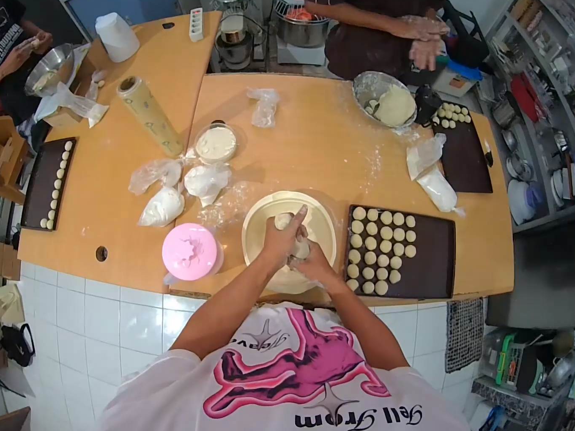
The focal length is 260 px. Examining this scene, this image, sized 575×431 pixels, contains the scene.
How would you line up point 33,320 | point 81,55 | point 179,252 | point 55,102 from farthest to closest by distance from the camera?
point 33,320 > point 81,55 > point 55,102 > point 179,252

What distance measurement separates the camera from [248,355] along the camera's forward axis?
30.8cm

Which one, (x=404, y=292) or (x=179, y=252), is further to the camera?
(x=404, y=292)

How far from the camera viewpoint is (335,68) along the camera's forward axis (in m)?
0.772

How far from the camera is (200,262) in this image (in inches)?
19.60

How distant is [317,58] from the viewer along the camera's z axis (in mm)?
1494

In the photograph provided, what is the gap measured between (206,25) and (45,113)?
29.43 inches

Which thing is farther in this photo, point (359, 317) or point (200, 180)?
point (200, 180)

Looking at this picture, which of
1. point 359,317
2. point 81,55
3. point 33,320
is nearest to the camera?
point 359,317

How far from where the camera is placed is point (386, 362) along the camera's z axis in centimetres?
36.8

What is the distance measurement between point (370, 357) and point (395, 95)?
2.388ft

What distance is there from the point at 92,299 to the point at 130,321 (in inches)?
11.97

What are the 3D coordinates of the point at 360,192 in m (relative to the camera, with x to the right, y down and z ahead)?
(0.207, -0.065, 0.714)

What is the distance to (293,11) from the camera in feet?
3.880

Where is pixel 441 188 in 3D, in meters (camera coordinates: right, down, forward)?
(0.466, -0.080, 0.678)

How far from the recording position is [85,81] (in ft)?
2.488

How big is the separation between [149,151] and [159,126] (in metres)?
0.219

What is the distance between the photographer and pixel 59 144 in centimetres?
67.8

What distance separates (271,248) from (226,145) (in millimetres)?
370

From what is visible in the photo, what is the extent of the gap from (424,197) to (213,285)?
0.646 m

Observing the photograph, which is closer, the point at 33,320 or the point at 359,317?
the point at 359,317

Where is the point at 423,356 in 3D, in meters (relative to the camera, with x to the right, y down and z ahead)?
(0.867, 0.853, 1.269)

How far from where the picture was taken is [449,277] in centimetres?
67.2
